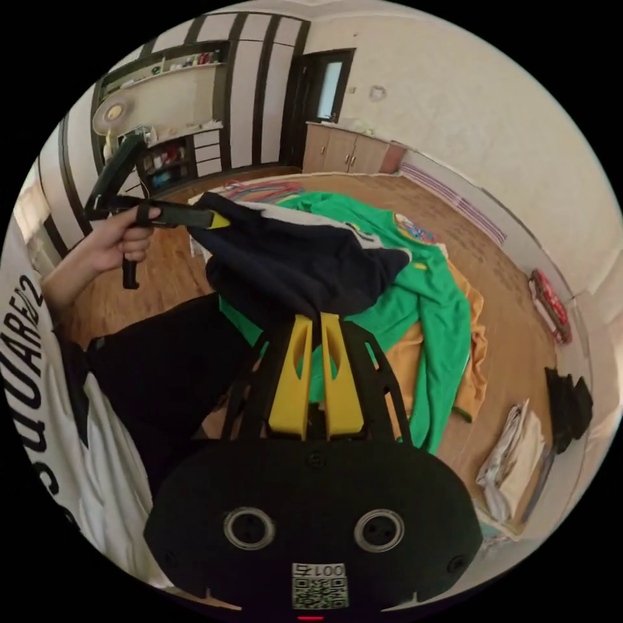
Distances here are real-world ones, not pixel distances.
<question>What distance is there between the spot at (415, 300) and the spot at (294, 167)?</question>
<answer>~122.7 in</answer>
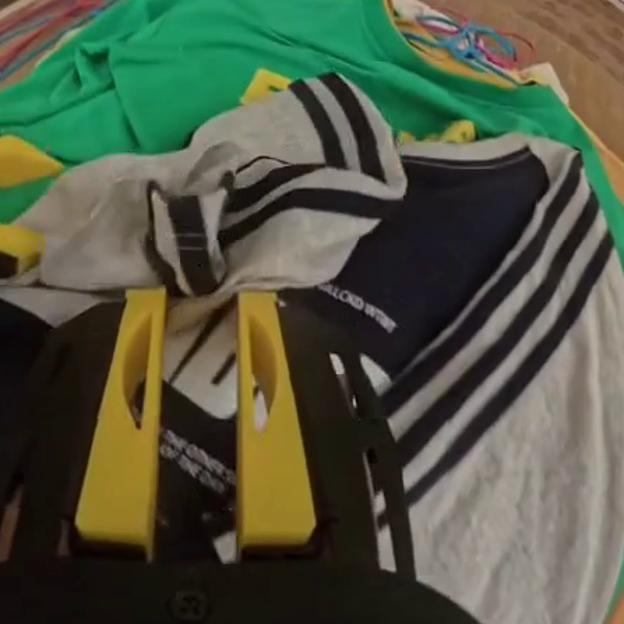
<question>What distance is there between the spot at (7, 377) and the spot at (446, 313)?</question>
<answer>~8.5 in</answer>
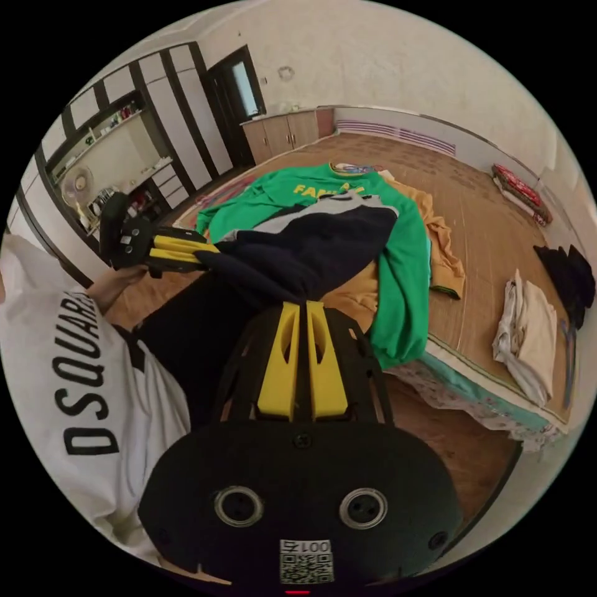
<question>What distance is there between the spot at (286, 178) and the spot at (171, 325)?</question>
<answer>~23.4 in</answer>
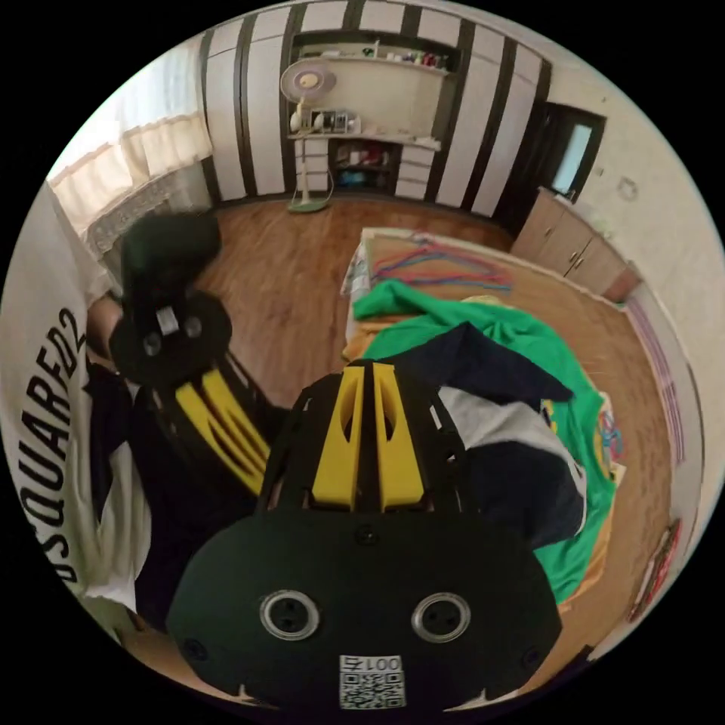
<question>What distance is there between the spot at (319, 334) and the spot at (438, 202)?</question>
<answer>~92.3 in</answer>
